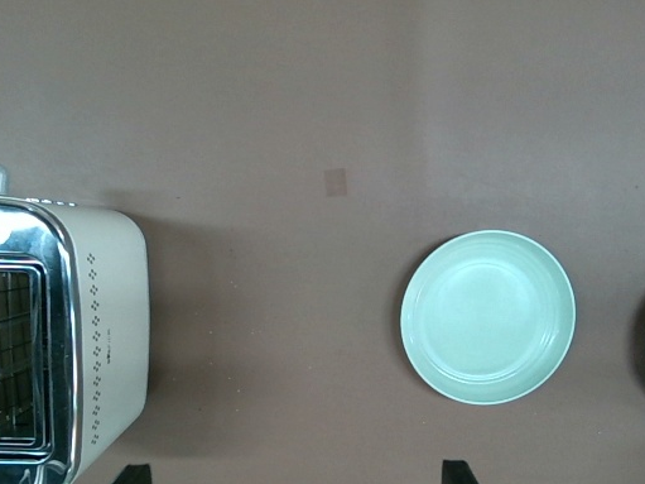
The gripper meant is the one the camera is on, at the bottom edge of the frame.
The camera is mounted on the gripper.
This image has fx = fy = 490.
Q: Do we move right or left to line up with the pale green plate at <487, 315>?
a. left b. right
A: b
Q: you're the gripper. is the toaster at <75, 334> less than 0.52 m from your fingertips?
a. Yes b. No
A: a
